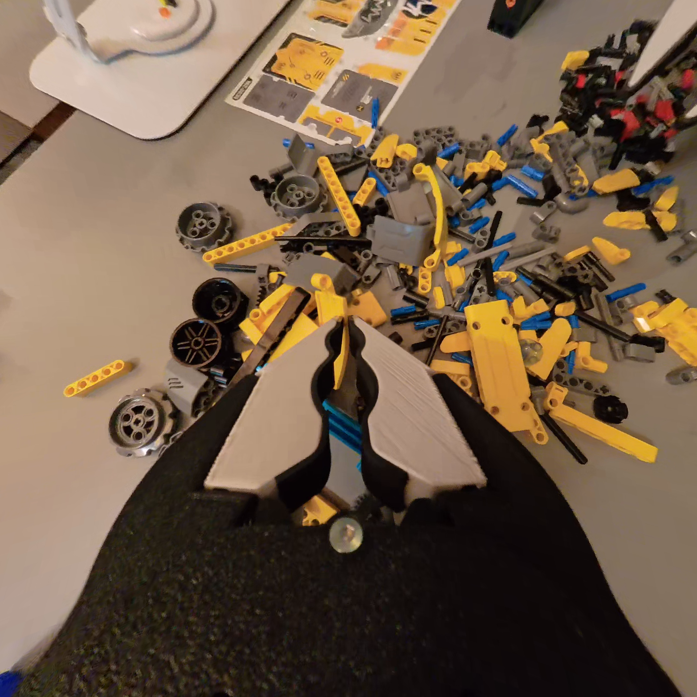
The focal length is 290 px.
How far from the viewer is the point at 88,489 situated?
17.6cm

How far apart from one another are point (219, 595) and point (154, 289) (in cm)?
21.4

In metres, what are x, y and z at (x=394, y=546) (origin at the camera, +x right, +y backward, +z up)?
(0.008, -0.050, -0.034)

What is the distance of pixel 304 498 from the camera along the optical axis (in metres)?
0.072

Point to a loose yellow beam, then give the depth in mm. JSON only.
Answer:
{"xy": [96, 377], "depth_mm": 187}

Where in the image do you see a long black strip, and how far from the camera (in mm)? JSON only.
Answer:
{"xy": [279, 331], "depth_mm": 165}

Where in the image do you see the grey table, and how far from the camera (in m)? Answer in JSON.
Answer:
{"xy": [113, 264], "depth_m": 0.212}

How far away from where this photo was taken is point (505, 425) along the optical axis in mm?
159

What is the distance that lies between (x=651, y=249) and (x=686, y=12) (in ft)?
0.388

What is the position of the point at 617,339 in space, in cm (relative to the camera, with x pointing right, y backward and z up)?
(16.1, -17.6, 0.6)

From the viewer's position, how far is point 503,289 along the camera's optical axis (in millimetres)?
183

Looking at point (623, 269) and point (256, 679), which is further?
point (623, 269)

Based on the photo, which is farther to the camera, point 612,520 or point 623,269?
point 623,269

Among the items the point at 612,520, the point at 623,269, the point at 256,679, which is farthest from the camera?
the point at 623,269

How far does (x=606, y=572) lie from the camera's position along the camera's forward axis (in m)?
0.152

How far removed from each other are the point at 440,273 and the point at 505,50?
0.692 ft

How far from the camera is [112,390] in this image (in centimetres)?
19.0

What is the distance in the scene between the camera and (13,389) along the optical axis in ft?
0.634

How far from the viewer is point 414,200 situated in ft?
0.642

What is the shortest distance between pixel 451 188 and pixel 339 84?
0.140m

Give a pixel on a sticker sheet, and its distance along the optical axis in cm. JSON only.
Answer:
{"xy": [320, 86], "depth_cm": 24.2}
